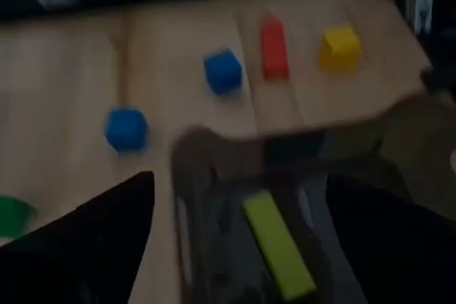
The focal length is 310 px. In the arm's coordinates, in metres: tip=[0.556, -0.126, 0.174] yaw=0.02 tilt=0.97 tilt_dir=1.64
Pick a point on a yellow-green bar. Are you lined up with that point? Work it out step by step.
Yellow-green bar: at (276, 247)
Going straight down, the gripper lands at: (245, 278)
Error right in the image: about 0.023 m
Error up in the image: about 0.017 m
Image right, in the arm's axes = (cos(yaw), sin(yaw)) = (cos(0.02), sin(0.02)) = (1.000, 0.020)
Image up, in the arm's axes = (-sin(yaw), cos(yaw)) = (-0.020, 1.000)
Move = error right * image right + error up * image up = 0.023 * (1.000, 0.020) + 0.017 * (-0.020, 1.000) = (0.023, 0.017) m
Target = tip + move = (0.556, -0.126) + (0.023, 0.017) = (0.579, -0.109) m
Distance to move = sqrt(0.023^2 + 0.017^2) = 0.029 m
Lined up (within 0.02 m)? 0.029 >= 0.02, so no
